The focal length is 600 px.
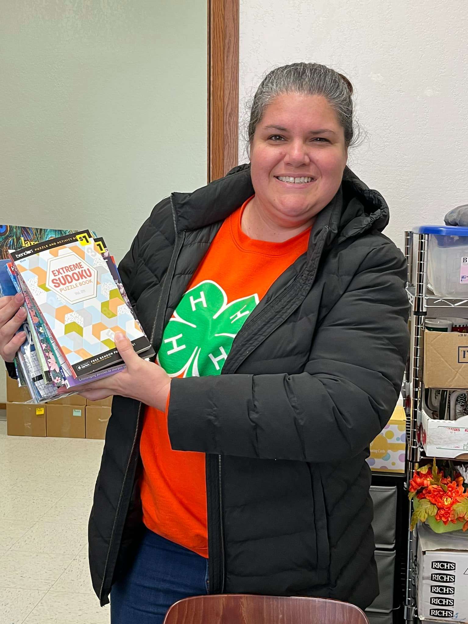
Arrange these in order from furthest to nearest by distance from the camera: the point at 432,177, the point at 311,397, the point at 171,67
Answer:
the point at 171,67
the point at 432,177
the point at 311,397

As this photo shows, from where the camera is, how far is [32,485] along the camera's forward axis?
3.38 m

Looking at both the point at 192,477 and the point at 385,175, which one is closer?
the point at 192,477

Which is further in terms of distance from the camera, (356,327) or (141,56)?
(141,56)

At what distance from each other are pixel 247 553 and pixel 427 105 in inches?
66.6

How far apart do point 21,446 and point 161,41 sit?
2689 mm

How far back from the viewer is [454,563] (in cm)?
176

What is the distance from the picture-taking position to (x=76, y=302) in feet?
3.53

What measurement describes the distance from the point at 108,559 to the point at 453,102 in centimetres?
185

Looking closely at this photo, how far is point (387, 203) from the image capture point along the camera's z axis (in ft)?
7.22

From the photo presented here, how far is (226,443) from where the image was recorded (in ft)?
3.27

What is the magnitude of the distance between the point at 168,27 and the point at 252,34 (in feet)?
4.64

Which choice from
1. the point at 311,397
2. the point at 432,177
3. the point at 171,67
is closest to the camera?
the point at 311,397

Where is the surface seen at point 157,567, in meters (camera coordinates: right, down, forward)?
(-0.15, 0.51, 1.19)

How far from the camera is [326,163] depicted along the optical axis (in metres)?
1.12

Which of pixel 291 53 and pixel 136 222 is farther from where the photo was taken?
pixel 136 222

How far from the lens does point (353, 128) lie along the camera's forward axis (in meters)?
1.23

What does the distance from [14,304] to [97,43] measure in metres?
2.98

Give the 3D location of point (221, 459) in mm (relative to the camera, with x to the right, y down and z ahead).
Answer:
(-24, 271, 1090)

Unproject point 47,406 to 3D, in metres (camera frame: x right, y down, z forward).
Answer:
(-1.27, 0.65, 4.06)

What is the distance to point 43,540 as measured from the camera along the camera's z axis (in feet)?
9.18

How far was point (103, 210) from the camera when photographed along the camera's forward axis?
12.7 feet

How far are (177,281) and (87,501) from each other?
2.35 meters
